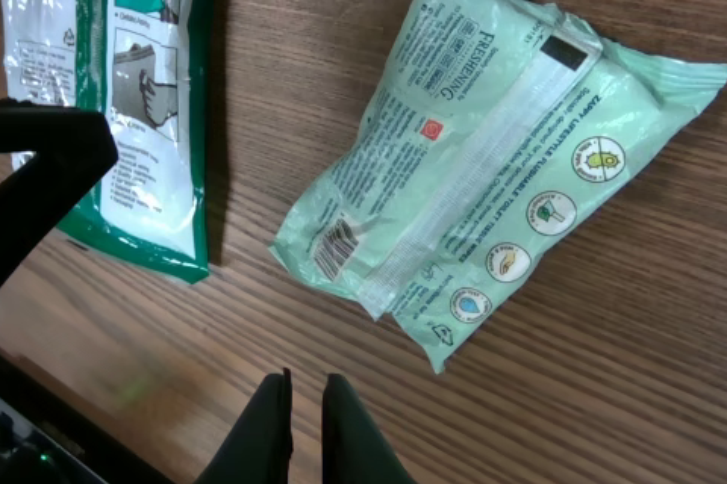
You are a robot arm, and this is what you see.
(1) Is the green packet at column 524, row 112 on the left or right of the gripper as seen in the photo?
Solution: right
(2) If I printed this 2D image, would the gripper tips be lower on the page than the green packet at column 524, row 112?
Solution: yes
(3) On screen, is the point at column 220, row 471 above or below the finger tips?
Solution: below
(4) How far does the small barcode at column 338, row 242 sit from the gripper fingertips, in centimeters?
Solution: 8.6
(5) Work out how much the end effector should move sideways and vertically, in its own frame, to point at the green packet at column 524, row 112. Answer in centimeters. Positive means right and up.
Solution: (5.9, 4.2)
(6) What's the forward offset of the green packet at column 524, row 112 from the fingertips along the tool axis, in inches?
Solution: 2.4
